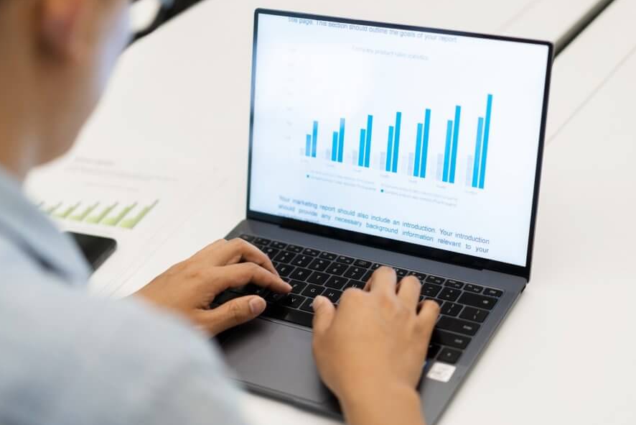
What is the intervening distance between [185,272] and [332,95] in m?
0.28

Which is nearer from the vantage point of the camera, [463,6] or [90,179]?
[90,179]

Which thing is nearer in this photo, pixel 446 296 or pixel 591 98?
pixel 446 296

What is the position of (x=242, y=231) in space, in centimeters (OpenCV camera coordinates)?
(-10, 3, 120)

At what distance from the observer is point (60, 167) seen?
1.42 m

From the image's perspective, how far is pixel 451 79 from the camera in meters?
1.05

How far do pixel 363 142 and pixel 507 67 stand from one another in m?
0.20

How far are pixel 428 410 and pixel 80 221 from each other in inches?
24.4

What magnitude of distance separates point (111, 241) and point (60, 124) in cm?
57

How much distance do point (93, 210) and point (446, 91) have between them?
543 millimetres

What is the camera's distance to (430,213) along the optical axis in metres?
1.09

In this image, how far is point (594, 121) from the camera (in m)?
1.41

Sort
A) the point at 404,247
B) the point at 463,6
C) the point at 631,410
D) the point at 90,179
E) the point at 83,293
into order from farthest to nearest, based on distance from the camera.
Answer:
the point at 463,6
the point at 90,179
the point at 404,247
the point at 631,410
the point at 83,293

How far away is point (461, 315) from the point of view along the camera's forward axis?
0.99m

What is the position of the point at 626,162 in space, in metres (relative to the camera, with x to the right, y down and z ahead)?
(0.44, -0.07, 1.30)

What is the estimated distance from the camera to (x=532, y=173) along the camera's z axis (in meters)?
1.02

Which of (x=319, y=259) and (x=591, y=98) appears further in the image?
(x=591, y=98)

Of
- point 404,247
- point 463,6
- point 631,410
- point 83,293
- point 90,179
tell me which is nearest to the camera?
point 83,293

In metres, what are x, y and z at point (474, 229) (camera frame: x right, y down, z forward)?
(0.18, 0.02, 1.06)

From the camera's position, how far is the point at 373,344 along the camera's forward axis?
871 mm

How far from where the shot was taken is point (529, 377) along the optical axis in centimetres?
93

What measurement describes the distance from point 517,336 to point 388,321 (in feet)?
0.55

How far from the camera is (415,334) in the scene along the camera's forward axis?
91 cm
